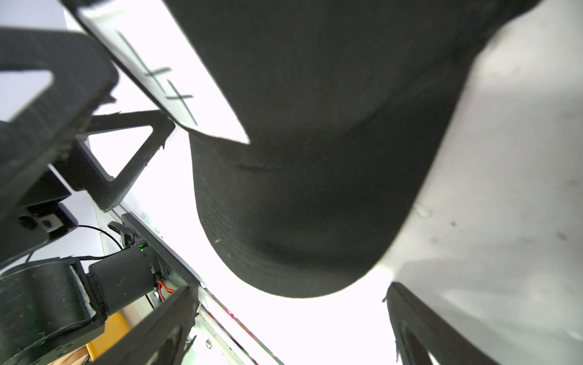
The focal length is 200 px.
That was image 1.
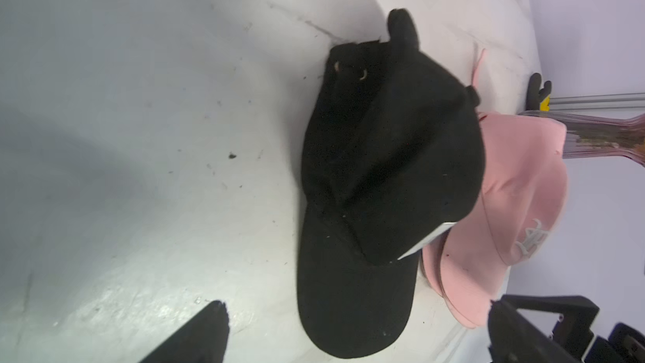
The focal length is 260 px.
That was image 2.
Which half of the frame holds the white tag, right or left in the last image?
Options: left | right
right
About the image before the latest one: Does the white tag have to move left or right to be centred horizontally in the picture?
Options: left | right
right
